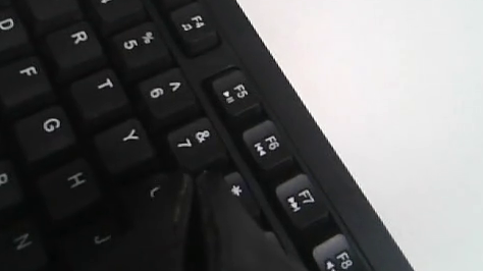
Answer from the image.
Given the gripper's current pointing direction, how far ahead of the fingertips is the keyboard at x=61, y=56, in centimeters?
About 5.1 cm.
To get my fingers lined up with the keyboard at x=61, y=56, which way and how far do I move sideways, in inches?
1.6 in left.
